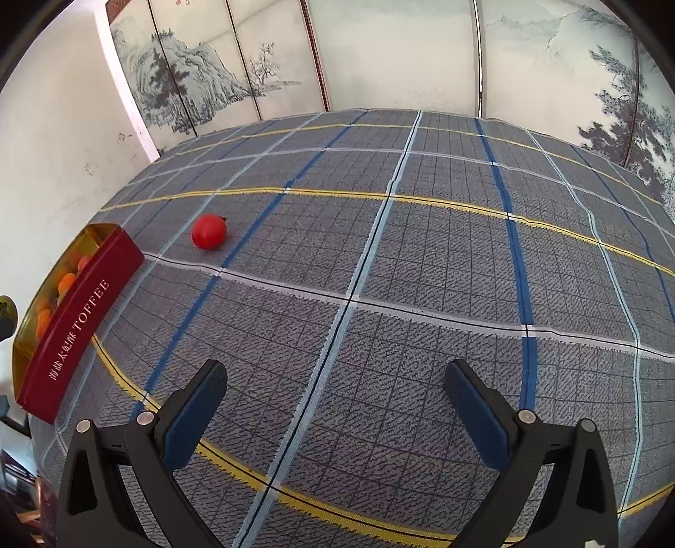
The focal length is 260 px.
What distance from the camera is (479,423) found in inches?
2.76

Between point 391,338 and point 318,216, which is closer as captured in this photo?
point 391,338

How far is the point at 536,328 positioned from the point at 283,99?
109.7cm

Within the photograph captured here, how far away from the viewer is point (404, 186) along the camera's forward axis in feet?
0.713

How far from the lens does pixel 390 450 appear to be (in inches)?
3.75

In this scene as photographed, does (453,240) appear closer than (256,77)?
Yes

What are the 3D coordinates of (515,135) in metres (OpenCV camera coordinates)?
(0.293, -0.249, 0.296)

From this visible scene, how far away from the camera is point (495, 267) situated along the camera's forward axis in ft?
0.479

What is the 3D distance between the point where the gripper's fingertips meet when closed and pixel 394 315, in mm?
38

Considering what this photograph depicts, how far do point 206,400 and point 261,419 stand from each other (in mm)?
40

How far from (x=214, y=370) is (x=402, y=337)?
9.2 cm

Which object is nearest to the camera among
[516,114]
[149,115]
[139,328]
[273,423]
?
[273,423]

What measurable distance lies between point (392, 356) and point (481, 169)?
22.9cm

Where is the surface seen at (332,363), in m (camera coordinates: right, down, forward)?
(-0.002, 0.039, 0.127)

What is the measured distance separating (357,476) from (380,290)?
0.334 feet

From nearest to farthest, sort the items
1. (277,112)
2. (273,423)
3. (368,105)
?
(273,423), (368,105), (277,112)

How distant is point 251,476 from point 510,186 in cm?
30.4

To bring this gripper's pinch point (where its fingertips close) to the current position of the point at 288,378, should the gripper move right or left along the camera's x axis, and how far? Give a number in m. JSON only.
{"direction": "left", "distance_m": 0.025}

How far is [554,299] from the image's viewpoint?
0.123 meters

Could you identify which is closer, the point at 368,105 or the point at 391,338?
the point at 391,338

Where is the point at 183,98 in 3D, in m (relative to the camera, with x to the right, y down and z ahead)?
(-0.853, -1.053, 0.974)

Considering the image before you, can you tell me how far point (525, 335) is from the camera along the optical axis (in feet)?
0.373

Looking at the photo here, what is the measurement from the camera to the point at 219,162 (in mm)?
365

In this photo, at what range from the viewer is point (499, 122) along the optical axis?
0.339m

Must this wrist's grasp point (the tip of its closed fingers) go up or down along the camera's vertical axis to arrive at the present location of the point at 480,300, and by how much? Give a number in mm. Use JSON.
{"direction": "up", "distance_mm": 28}

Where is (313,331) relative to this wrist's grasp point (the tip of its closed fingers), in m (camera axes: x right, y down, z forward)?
(-0.014, -0.012, 0.011)

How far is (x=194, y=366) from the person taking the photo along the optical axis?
13.6 cm
